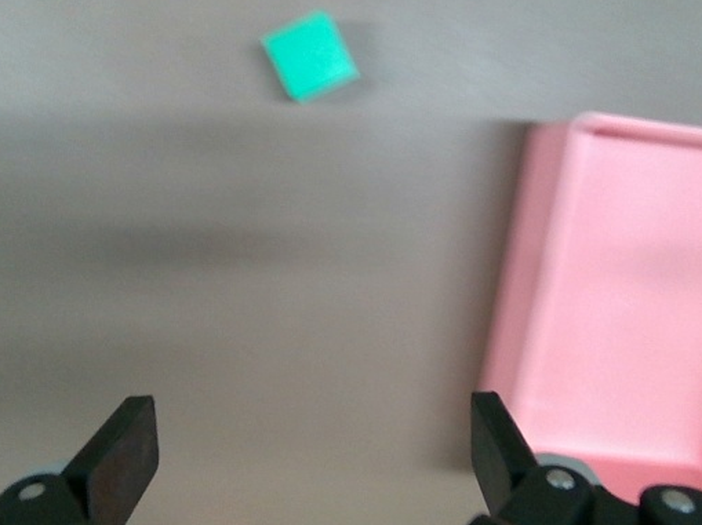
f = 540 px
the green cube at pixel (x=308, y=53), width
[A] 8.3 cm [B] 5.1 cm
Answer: [B] 5.1 cm
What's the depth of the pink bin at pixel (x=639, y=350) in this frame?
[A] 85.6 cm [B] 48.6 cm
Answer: [B] 48.6 cm
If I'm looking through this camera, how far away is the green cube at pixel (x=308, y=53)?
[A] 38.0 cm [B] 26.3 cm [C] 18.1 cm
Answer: [A] 38.0 cm
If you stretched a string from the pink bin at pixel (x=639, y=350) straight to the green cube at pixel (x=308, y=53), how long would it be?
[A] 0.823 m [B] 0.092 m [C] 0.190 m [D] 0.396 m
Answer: [D] 0.396 m
